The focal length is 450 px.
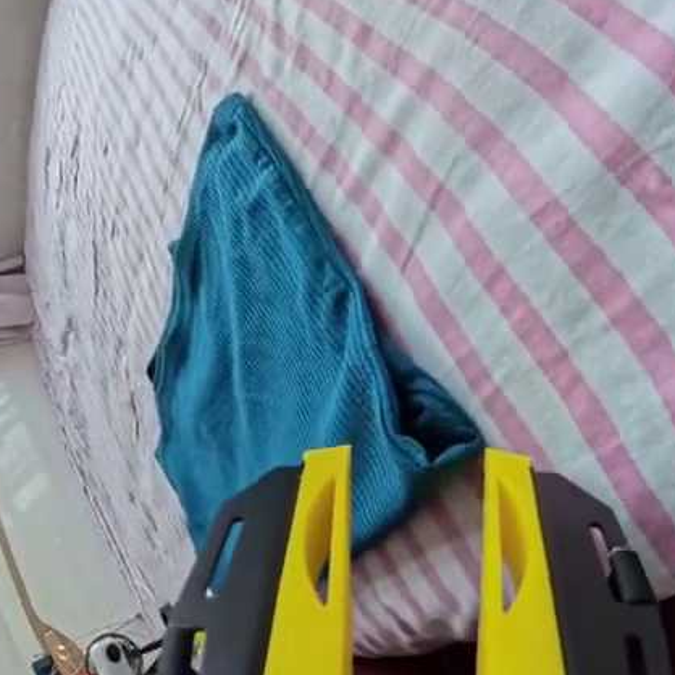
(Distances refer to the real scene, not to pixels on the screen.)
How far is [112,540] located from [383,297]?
2092 mm

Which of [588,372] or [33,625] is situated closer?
[588,372]

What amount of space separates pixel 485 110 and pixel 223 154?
9.67 inches

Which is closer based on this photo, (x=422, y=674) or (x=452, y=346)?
(x=452, y=346)

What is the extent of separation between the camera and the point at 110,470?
1.424 metres

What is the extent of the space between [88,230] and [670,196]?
110.3 cm

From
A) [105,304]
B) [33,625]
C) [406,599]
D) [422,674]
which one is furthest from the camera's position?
[33,625]

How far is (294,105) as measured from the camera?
0.330 m

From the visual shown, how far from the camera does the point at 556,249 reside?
0.186 meters

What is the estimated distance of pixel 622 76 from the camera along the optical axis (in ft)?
0.486

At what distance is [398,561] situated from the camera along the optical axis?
12.00 inches

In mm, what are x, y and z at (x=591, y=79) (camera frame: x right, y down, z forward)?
(97, -115, 159)

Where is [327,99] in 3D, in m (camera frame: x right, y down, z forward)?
(-0.012, -0.165, 0.301)

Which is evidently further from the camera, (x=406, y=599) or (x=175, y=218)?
(x=175, y=218)

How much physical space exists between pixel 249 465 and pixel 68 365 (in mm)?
1542

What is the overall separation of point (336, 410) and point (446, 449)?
7.7 centimetres

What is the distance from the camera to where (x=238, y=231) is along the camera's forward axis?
1.243ft

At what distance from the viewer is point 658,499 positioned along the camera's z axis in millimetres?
155

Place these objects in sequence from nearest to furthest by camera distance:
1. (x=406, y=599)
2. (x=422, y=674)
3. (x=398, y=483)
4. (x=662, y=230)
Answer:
(x=662, y=230) → (x=398, y=483) → (x=406, y=599) → (x=422, y=674)

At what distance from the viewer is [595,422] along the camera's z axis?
0.178m

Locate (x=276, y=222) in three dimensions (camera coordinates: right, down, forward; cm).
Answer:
(-4.6, -8.6, 33.9)

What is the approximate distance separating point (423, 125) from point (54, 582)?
2.303 metres

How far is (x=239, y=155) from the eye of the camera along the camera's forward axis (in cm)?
36.6
